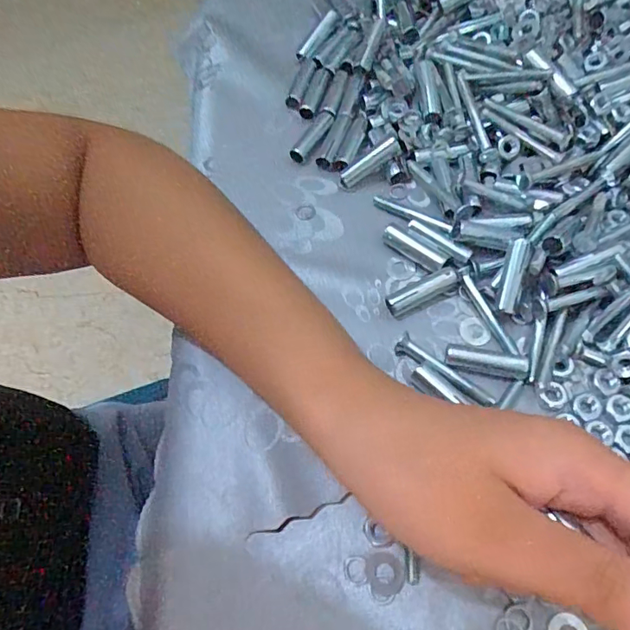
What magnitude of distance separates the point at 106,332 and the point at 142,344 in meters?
0.082

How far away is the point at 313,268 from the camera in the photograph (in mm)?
297

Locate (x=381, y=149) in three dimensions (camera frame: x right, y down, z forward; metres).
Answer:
(0.040, -0.100, 0.313)

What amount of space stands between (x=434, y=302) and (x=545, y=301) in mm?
55

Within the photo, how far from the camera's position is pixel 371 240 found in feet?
0.993

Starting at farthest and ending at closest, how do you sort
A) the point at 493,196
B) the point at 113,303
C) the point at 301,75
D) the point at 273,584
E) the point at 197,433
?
the point at 113,303 → the point at 301,75 → the point at 493,196 → the point at 197,433 → the point at 273,584

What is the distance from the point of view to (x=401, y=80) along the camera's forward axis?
33.0 centimetres

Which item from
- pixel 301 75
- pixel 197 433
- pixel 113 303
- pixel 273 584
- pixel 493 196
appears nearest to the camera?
pixel 273 584

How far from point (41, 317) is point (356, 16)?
0.996m

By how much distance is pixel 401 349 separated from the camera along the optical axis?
26.7cm

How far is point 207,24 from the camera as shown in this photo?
1.255 feet

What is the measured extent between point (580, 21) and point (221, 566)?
1.255 ft

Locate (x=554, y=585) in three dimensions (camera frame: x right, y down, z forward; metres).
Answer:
(0.068, 0.077, 0.148)

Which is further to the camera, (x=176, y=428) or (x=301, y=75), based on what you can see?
(x=301, y=75)

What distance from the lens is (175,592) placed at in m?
0.233

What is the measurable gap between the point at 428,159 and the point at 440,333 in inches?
4.55

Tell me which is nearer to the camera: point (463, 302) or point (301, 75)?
point (463, 302)

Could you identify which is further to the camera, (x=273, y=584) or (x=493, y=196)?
(x=493, y=196)

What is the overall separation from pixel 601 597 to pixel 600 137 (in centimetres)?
26.7

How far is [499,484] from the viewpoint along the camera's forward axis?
6.23 inches

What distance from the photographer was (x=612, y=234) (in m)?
0.284

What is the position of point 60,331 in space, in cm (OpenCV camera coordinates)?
(-55.6, 3.5, 113.6)

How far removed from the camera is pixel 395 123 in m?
0.332
